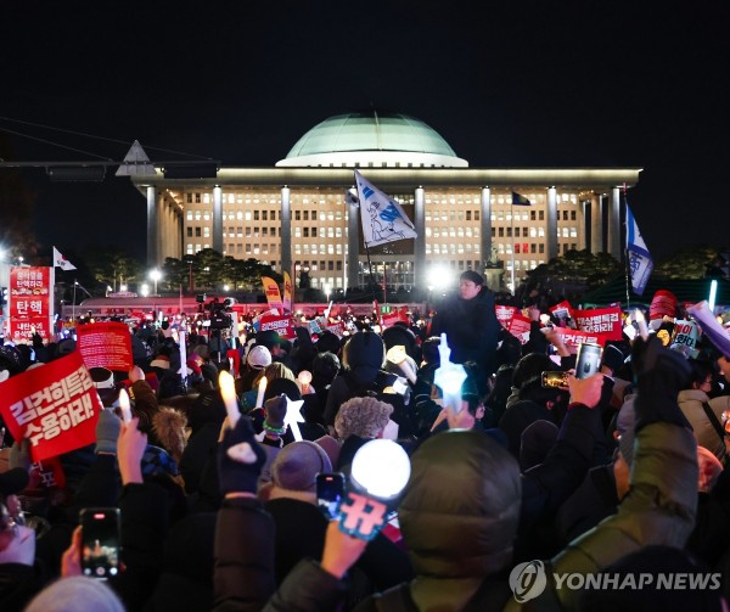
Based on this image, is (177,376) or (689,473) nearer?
(689,473)

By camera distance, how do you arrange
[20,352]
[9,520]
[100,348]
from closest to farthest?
[9,520], [100,348], [20,352]

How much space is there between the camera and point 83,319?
82.4 ft

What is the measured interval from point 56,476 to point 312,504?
171 cm

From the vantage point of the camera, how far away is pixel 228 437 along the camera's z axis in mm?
2484

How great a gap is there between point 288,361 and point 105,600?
847 centimetres

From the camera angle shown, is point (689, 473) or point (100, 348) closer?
point (689, 473)

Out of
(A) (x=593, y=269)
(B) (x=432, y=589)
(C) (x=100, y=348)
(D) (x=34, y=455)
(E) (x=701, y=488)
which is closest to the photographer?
(B) (x=432, y=589)

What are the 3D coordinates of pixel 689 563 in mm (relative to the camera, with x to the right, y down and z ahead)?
(596, 474, 2021)

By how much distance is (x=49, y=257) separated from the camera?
68.4 metres

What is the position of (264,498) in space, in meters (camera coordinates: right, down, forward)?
(-0.36, 0.69, 3.93)

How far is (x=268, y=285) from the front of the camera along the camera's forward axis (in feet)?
65.2

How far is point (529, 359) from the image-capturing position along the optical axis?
21.0 ft

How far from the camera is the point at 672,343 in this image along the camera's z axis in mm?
9086

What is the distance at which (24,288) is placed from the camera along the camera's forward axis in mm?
17281

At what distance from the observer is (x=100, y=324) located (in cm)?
936

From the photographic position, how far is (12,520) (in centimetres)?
301

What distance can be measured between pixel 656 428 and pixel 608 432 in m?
3.48

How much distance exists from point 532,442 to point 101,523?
2.44 meters

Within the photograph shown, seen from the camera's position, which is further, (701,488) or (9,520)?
(701,488)

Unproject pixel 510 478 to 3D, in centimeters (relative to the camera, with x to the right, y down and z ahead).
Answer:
(29, 35, 221)

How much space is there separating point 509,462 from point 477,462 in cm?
9

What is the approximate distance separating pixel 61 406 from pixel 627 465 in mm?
2802
